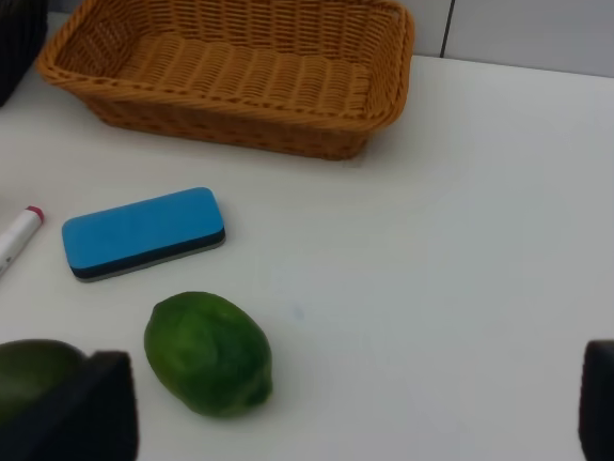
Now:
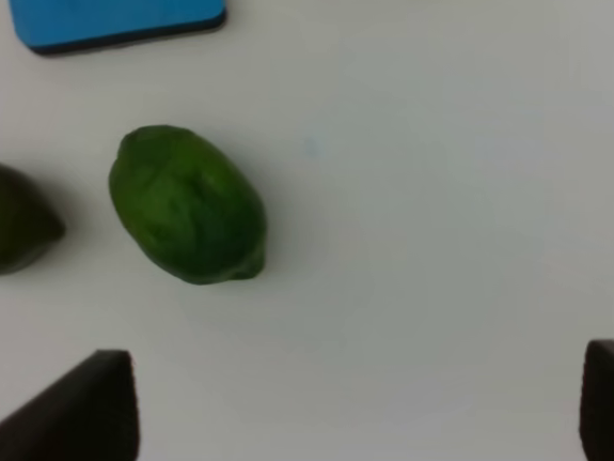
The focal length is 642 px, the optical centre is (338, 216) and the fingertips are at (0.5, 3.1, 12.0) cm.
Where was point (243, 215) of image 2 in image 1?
[253, 336]
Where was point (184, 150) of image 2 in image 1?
[203, 298]
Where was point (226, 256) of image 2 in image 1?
[241, 369]
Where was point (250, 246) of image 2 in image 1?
[260, 361]
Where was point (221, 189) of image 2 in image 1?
[234, 319]
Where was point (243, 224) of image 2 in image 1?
[253, 342]
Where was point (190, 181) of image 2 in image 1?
[209, 315]
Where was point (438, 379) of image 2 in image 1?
out of view
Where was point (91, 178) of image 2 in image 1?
[128, 345]
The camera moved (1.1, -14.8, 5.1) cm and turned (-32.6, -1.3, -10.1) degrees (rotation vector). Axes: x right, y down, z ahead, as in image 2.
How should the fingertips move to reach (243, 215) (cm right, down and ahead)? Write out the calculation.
In image 1: (253, 336)
Lens distortion: small
Without the rotation = (253, 336) rotated by (32.6, 1.3, 10.1) degrees = (276, -59)
Disparity in y = -59 - 215 = -274 px
Pixels from centre = -59 - 216 = -275 px
Depth = (focal length * move down - pixels from centre * move ahead) / disparity = (642 * (-14.8) - (-275) * 5.1) / (-274) = (-9501.6 - (-1402.5)) / (-274) = -8099.1 / (-274) = 29.6 cm
Right of the camera = (x - centre x) * depth / focal length = (243 - 338) * 29.6 / 642 = -4.4 cm
Down from the camera = (y - centre y) * depth / focal length = (215 - 216) * 29.6 / 642 = 0.0 cm
From the fingertips = (right, down, depth) - fingertips = (-4.4, 0.0, 29.6) - (0.5, 3.1, 12.0) = (-4.9, -3.1, 17.6) cm
Is that point where the fingertips would close? no
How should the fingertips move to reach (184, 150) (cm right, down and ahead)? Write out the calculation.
In image 1: (203, 298)
Lens distortion: small
Without the rotation = (203, 298) rotated by (32.6, 1.3, 10.1) degrees = (226, -113)
Disparity in y = -113 - 150 = -263 px
Pixels from centre = -113 - 216 = -329 px
Depth = (focal length * move down - pixels from centre * move ahead) / disparity = (642 * (-14.8) - (-329) * 5.1) / (-263) = (-9501.6 - (-1677.9)) / (-263) = -7823.7 / (-263) = 29.7 cm
Right of the camera = (x - centre x) * depth / focal length = (184 - 338) * 29.7 / 642 = -7.1 cm
Down from the camera = (y - centre y) * depth / focal length = (150 - 216) * 29.7 / 642 = -3.1 cm
From the fingertips = (right, down, depth) - fingertips = (-7.1, -3.1, 29.7) - (0.5, 3.1, 12.0) = (-7.6, -6.2, 17.7) cm
Is that point where the fingertips would close? no
